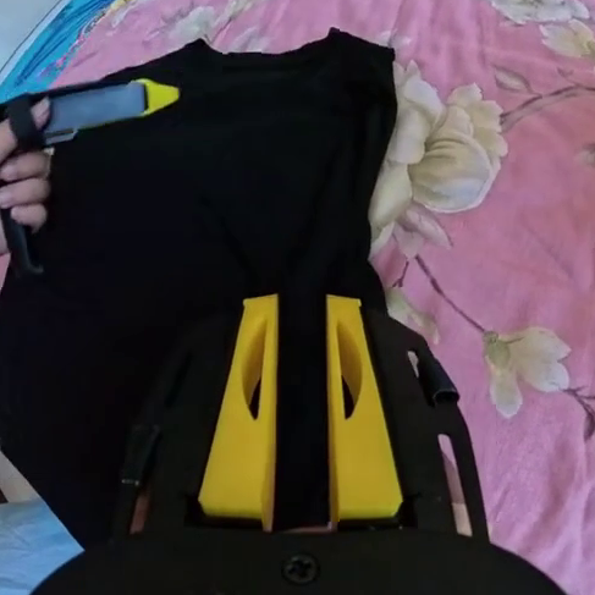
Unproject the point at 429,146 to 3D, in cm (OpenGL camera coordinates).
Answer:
(9.3, 10.7, -21.7)

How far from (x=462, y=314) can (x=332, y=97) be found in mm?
194

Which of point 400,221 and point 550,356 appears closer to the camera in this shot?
point 550,356

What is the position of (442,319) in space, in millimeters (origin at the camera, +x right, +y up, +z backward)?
(82, -12, -182)

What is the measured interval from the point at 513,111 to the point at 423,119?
0.229 feet

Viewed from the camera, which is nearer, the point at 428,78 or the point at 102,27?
the point at 428,78

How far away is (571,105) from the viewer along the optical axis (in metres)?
0.182

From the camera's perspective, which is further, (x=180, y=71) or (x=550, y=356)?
(x=180, y=71)

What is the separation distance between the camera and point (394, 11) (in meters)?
0.257

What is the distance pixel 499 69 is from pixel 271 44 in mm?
228

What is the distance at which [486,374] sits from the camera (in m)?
0.166

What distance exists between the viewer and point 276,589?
4.1 centimetres

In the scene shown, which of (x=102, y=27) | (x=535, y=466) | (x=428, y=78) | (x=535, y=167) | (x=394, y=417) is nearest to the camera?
(x=394, y=417)

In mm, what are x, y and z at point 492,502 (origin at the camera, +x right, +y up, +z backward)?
(104, -110, -145)

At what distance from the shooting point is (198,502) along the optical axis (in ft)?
0.195

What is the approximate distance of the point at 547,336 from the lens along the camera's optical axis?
0.524 ft

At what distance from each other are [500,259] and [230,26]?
1.332ft

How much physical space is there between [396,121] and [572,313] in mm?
181

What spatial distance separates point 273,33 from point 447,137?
0.239 metres

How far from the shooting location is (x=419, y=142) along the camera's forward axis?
8.69 inches

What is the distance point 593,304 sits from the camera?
155 mm

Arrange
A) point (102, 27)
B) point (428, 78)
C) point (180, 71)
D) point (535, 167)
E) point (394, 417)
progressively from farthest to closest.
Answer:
point (102, 27) > point (180, 71) > point (428, 78) > point (535, 167) > point (394, 417)

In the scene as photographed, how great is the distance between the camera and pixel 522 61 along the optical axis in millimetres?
202
